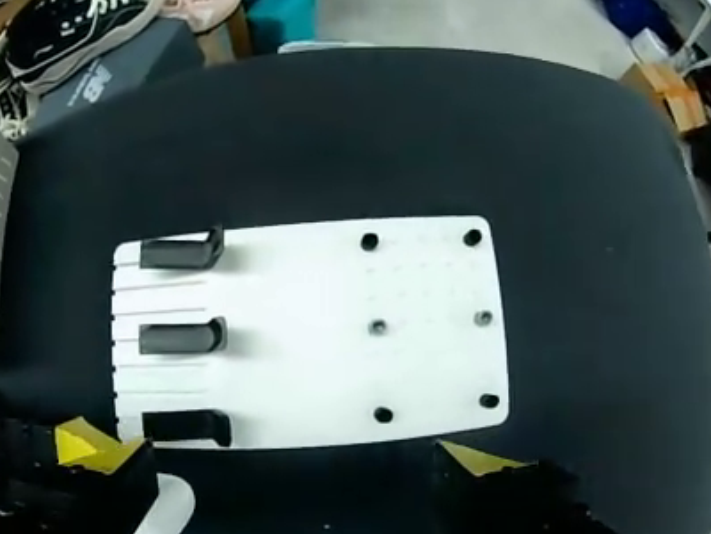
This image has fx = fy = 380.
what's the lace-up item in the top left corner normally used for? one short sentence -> It's worn on the foot for walking or sport.
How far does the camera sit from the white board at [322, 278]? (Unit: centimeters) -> 26.4
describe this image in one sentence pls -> A wrist or gripper camera looks down at a white panel with three dark tabs and six round fittings, lying on a dark surface with clutter behind it.
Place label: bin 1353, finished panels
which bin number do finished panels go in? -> Bin 1353
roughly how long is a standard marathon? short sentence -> A marathon is about 42.2 km long.
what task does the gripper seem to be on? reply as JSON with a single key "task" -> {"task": "possibly handling or working on the parts of a white board, though no action is clearly under way"}
